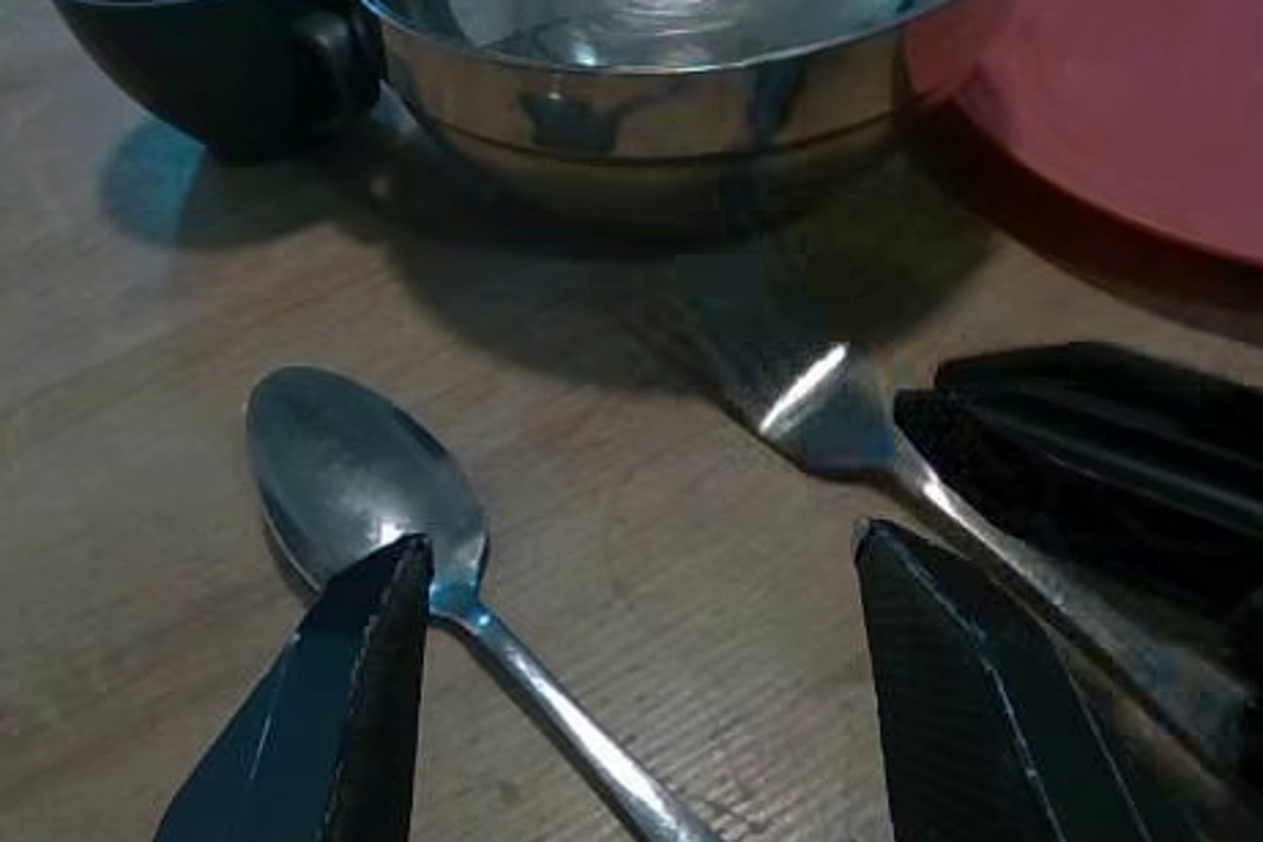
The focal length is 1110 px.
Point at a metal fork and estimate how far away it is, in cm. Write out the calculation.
Pixel: (753, 334)
Edge pixels: (679, 265), (1238, 755)
Apparent span = √((1238 - 679)² + (755 - 265)²) = 743 px
True span ≈ 16.3 cm
Depth = focal length × true span / apparent span = 1110 × 16.3 / 743 = 24.4 cm
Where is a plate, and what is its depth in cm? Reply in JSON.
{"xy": [1204, 61], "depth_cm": 31.0}
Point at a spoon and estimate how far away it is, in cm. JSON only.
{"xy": [354, 477], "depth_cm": 23.1}
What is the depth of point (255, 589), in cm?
23.4
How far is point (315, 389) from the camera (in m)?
0.247
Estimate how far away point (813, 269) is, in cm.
28.0
